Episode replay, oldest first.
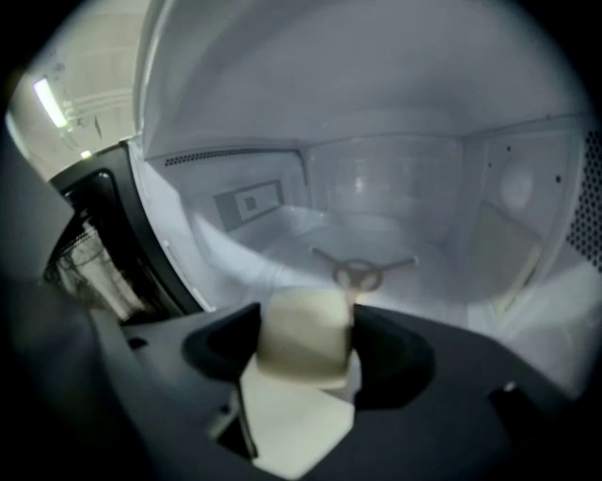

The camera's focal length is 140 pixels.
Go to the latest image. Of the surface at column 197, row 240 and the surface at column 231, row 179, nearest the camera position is the surface at column 197, row 240.
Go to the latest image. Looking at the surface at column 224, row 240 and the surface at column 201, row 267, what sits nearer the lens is the surface at column 201, row 267.
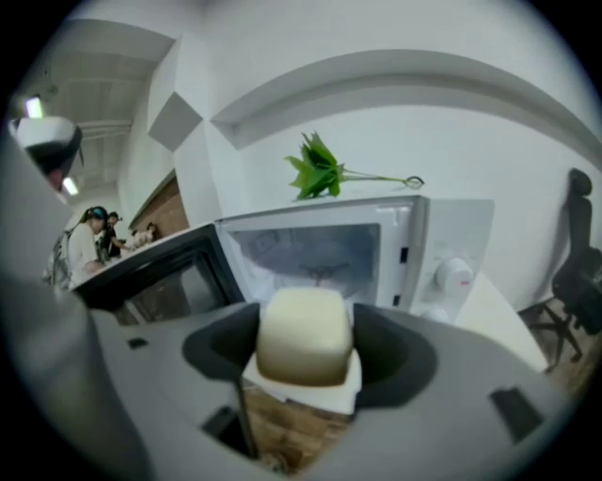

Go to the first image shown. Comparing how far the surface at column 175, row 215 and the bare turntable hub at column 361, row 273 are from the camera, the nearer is the surface at column 175, row 215.
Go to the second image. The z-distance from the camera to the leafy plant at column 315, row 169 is 226 mm.
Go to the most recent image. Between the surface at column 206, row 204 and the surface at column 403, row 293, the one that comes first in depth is the surface at column 403, row 293.
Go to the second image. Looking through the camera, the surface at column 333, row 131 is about 489 mm away.
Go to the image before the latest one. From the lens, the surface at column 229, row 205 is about 183 mm away.
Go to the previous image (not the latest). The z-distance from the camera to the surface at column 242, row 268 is 190 mm.
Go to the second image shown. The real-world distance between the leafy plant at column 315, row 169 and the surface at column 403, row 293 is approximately 233 mm.
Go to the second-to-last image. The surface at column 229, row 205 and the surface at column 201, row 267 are 91 mm apart.
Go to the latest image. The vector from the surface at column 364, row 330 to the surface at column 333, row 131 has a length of 649 mm.
